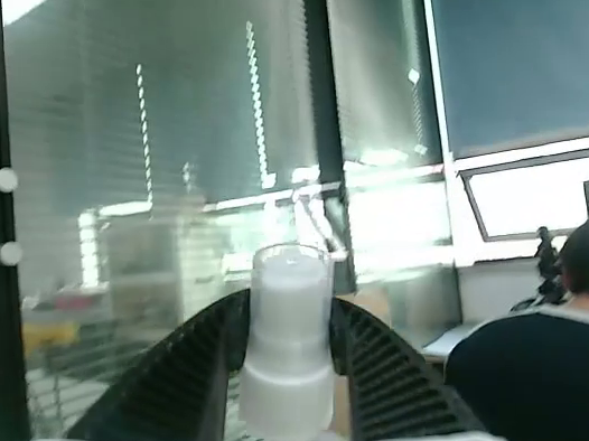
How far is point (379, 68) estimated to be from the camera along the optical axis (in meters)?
1.497

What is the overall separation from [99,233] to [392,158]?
37.44 inches

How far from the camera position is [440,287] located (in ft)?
5.210

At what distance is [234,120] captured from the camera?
1005mm

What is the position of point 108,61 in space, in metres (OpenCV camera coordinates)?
(-0.290, -0.248, 0.801)

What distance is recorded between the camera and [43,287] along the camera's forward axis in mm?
691

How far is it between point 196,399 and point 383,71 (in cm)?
153.0

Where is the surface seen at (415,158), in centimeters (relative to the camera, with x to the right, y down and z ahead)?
(38.8, -19.8, 160.0)

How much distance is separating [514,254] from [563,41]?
70.7 cm

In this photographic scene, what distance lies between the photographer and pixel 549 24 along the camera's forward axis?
64.28 inches

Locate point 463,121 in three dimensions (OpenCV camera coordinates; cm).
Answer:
(59.5, -35.0, 177.1)

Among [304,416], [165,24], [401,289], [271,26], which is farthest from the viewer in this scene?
[401,289]

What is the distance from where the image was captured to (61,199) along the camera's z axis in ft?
2.365

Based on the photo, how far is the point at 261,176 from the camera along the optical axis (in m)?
1.043

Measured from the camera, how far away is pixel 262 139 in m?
1.061

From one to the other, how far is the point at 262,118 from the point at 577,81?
44.39 inches

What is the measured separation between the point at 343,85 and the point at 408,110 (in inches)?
14.14

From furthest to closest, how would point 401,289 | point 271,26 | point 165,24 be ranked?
point 401,289 > point 271,26 > point 165,24

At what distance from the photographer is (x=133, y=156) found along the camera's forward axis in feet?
2.685

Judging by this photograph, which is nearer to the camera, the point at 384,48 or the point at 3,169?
the point at 3,169

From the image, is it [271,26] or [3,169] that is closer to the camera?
[3,169]

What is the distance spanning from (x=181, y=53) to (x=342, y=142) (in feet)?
1.655

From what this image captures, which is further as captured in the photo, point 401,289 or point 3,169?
point 401,289
